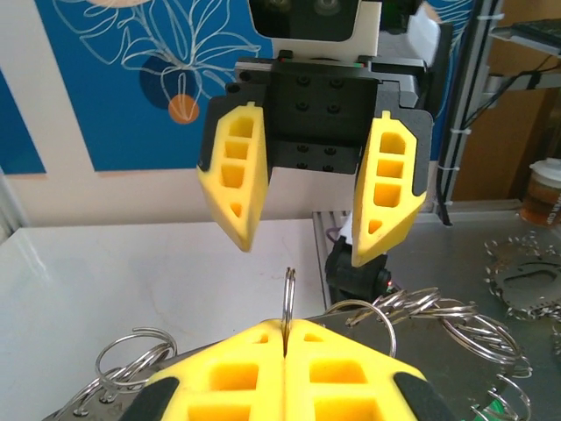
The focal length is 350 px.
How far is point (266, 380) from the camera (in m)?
0.06
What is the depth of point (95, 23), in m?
0.62
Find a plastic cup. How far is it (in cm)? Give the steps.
Position in the image: (542, 199)
Edges: (540, 160), (540, 224)
Apparent span = 224 - 160 = 64 px
Physical span ≈ 13.9 cm
Depth = focal length × physical span / apparent span = 350 × 13.9 / 64 = 76.0 cm
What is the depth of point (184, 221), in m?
0.84
